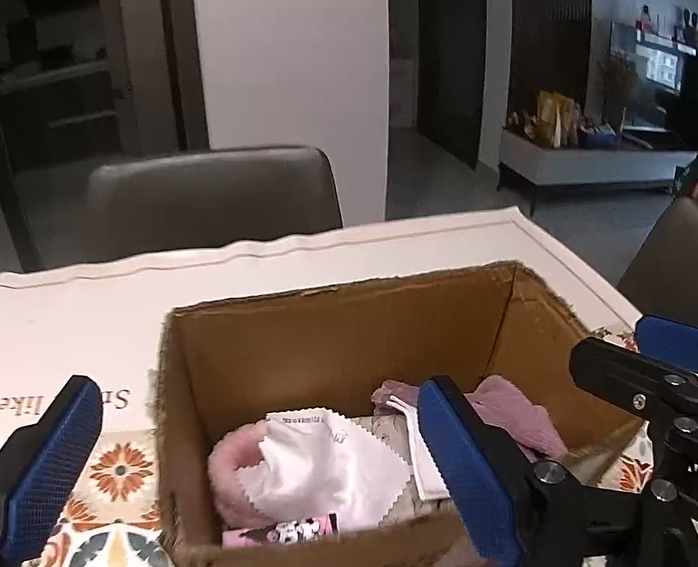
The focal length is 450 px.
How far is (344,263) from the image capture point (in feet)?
1.846

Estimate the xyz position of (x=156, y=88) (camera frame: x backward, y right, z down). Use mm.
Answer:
(-1232, -590, -619)

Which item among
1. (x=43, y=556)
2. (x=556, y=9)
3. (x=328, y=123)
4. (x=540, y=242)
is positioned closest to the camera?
(x=43, y=556)

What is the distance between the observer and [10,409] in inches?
12.82

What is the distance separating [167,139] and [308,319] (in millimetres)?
1295

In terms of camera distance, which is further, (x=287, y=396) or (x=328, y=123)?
(x=328, y=123)

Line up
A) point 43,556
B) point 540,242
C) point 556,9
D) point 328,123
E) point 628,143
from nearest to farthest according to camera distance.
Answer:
point 43,556 → point 540,242 → point 328,123 → point 556,9 → point 628,143

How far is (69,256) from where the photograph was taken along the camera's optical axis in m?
1.856

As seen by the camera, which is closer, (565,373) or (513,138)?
(565,373)

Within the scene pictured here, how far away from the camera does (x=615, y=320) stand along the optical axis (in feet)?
1.564

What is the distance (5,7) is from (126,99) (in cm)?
230.3

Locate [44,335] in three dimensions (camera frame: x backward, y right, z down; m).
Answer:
(-0.414, -0.332, 0.063)

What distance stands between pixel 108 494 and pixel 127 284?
294 millimetres

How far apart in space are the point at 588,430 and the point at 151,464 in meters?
0.310

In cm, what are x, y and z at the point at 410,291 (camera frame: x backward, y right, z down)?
(-27.6, 3.8, 0.5)

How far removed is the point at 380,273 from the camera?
545 millimetres

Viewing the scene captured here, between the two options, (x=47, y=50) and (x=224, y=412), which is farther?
(x=47, y=50)

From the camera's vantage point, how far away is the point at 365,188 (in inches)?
59.67

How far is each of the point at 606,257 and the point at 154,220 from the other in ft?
6.983

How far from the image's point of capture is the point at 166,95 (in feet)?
4.039

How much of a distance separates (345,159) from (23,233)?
1.181 meters

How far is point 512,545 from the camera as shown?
7.1cm

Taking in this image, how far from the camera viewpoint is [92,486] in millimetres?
282
